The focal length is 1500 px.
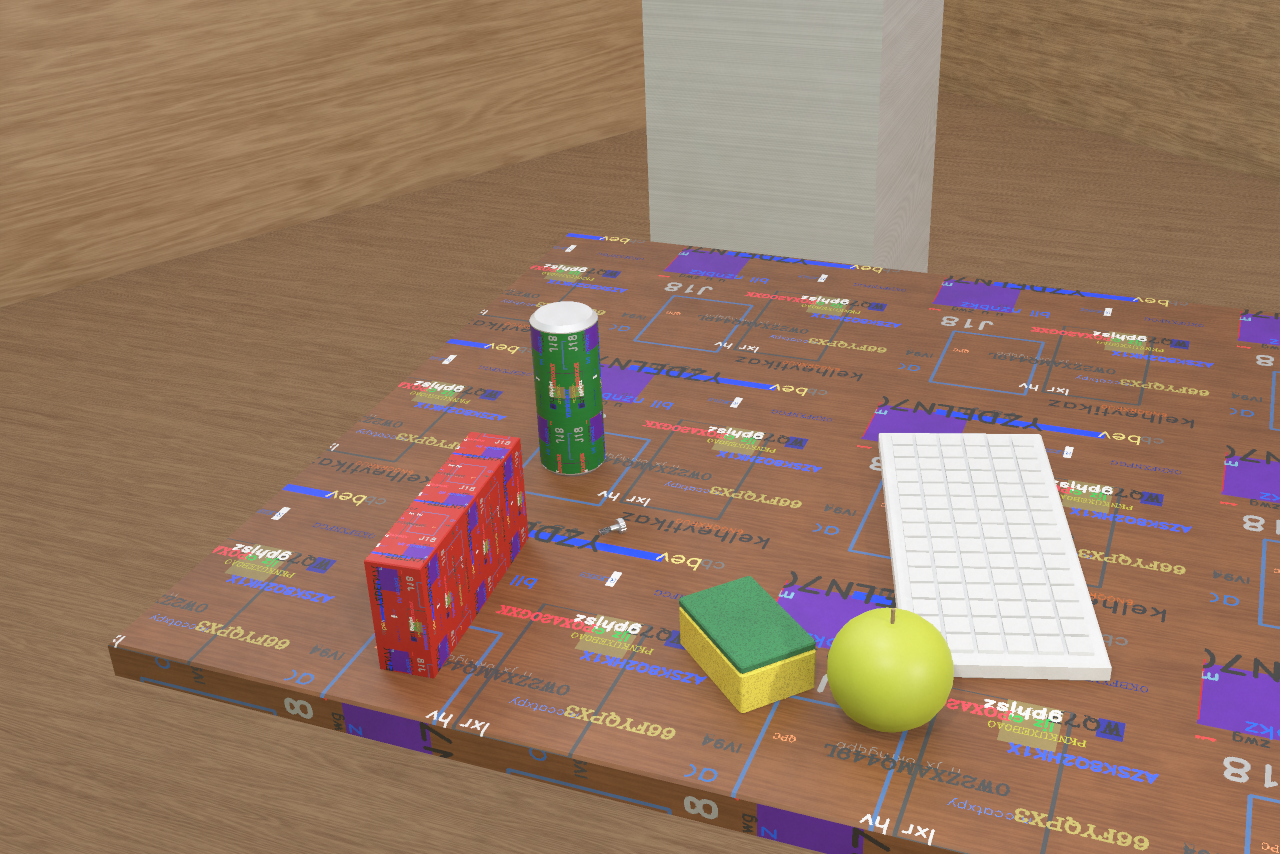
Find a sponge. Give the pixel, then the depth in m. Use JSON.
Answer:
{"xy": [747, 643], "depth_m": 0.947}

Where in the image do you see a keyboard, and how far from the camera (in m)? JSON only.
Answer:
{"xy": [989, 555], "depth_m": 1.060}

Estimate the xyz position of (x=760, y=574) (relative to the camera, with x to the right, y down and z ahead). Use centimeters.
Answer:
(8.7, 10.6, 108.0)

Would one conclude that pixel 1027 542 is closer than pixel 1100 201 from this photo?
Yes

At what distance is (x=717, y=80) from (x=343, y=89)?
213.5 cm

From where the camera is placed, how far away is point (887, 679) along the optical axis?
88.6cm

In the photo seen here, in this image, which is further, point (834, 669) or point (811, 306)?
point (811, 306)

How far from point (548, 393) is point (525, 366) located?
0.714ft

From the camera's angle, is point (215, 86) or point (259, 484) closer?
point (259, 484)

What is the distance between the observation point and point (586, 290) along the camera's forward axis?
1.531 m

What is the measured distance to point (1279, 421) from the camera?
4.085 ft

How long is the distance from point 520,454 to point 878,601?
27.7 cm

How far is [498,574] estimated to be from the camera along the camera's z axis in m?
1.079

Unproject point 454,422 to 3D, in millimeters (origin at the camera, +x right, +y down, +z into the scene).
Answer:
(-160, -4, 1296)

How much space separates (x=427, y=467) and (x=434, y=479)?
0.192 meters

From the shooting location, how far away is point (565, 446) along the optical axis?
119.1cm

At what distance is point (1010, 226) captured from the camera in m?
4.113

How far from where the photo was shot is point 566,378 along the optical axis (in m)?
1.161

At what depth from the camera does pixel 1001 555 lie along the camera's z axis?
1.060 m
